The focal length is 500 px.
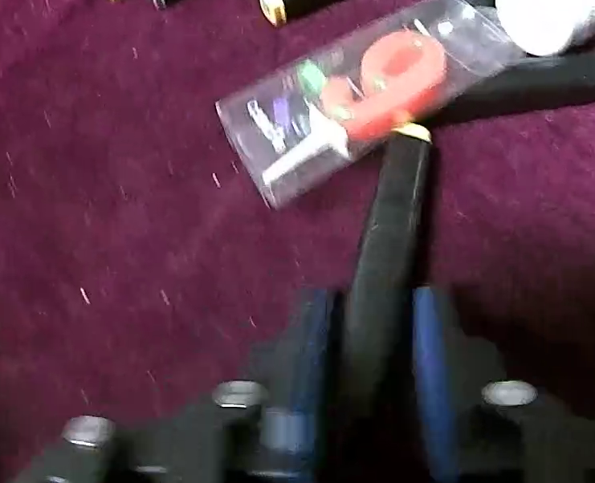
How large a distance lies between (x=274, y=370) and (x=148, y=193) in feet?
0.296

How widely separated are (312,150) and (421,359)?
0.063m

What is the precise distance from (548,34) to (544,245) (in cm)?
7.6

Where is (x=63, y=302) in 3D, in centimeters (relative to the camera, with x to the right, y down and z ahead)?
(-7.5, 2.1, 14.4)

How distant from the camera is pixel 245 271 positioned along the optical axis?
14.0cm

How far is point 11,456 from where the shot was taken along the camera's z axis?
0.405 ft

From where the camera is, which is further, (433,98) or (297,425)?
(433,98)

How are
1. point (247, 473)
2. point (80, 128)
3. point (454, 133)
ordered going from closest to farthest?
1. point (247, 473)
2. point (454, 133)
3. point (80, 128)

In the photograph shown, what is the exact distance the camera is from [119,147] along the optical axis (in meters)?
0.167

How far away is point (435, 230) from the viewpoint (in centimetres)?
13.6

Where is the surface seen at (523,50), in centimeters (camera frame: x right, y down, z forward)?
(8.1, -6.8, 15.4)

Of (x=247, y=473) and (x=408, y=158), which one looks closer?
(x=247, y=473)

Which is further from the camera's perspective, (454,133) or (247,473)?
(454,133)

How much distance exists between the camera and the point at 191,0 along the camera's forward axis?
19.8 cm

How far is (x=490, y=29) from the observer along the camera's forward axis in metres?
0.143

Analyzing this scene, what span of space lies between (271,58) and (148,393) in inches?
4.86

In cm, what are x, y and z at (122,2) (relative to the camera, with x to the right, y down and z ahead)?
(-8.8, -11.1, 20.7)

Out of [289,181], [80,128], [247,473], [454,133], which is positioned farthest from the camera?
[80,128]

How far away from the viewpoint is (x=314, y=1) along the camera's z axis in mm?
178

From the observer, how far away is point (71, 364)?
5.29 inches

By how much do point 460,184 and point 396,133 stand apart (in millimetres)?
25

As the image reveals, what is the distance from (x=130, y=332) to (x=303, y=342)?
0.219 ft

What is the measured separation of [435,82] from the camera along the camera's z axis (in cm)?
13.5
